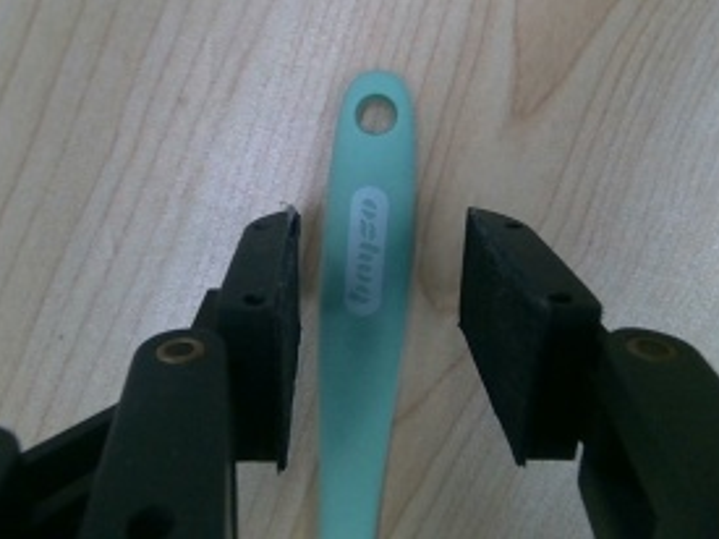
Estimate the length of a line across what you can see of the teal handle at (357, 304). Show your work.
True size: about 1.7 cm
Endpoints: (323, 303), (406, 307)
Size in the image = sqrt((406 - 323)^2 + (307 - 303)^2) = 83 px
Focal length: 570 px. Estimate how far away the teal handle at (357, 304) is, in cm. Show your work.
Distance from the camera = focal length * true size / size in the image = 570 * 1.7 / 83 = 11.7 cm
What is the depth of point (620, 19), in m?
0.11
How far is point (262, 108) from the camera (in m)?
0.12
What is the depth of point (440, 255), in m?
0.12
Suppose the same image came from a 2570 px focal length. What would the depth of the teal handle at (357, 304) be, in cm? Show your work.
Distance from the camera = focal length * true size / size in the image = 2570 * 1.7 / 83 = 52.6 cm
